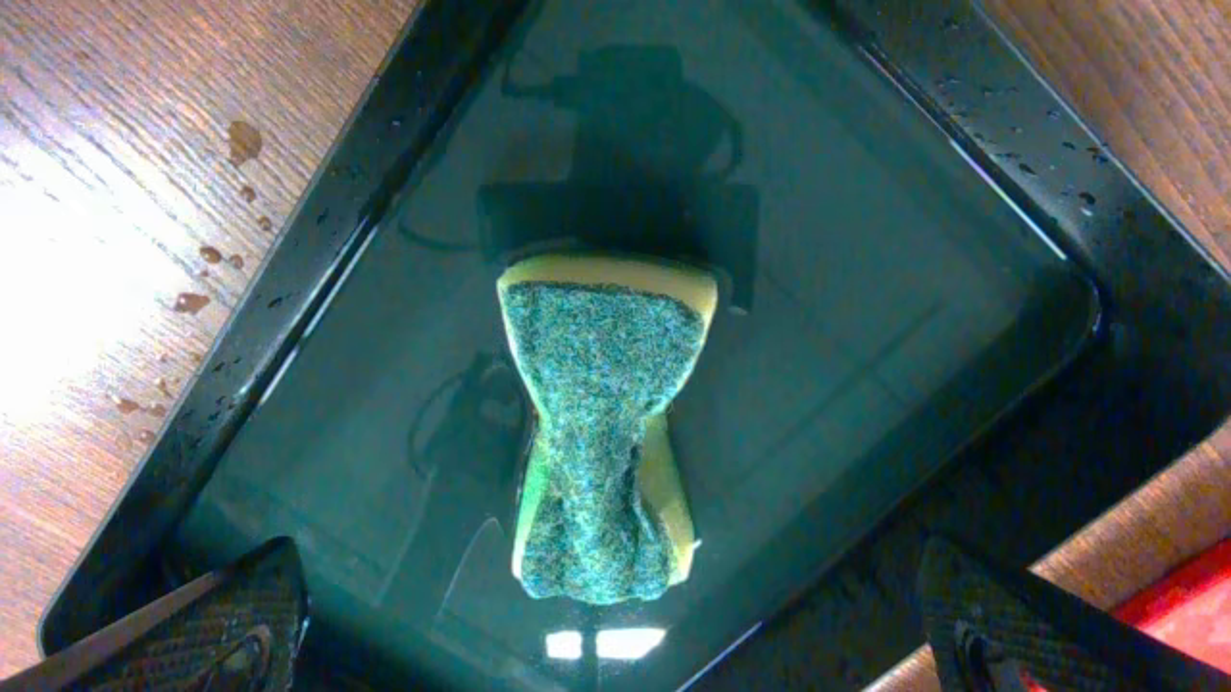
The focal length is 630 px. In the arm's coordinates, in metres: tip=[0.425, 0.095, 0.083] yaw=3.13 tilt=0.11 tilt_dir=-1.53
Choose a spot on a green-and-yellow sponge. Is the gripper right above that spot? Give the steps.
Green-and-yellow sponge: at (606, 433)
Where the gripper would land: (617, 397)
Gap right in the picture: about -0.003 m
Gap up in the picture: about -0.011 m
Picture right, in the arm's axes = (cos(yaw), sin(yaw)) = (cos(3.13), sin(3.13)) = (-1.000, 0.012)
Picture up, in the arm's axes = (-sin(yaw), cos(yaw)) = (-0.012, -1.000)
Move = gap right * picture right + gap up * picture up = -0.003 * (-1.000, 0.012) + (-0.011) * (-0.012, -1.000) = (0.003, 0.011) m
Goal = tip + move = (0.425, 0.095) + (0.003, 0.011) = (0.428, 0.106) m
Distance to move = sqrt(0.003^2 + 0.011^2) = 0.011 m
Lined up (within 0.02 m)? 0.011 < 0.02, so yes
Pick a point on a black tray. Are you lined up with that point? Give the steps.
Black tray: at (926, 250)
Where the gripper would land: (617, 397)
Gap right in the picture: about 0.084 m
Gap up in the picture: about 0.031 m
Picture right, in the arm's axes = (cos(yaw), sin(yaw)) = (cos(3.13), sin(3.13)) = (-1.000, 0.012)
Picture up, in the arm's axes = (-sin(yaw), cos(yaw)) = (-0.012, -1.000)
Move = gap right * picture right + gap up * picture up = 0.084 * (-1.000, 0.012) + 0.031 * (-0.012, -1.000) = (-0.084, -0.030) m
Goal = tip + move = (0.425, 0.095) + (-0.084, -0.030) = (0.341, 0.065) m
Distance to move = sqrt((-0.084)^2 + (-0.030)^2) = 0.089 m
Lined up (within 0.02 m)? 0.089 >= 0.02, so no
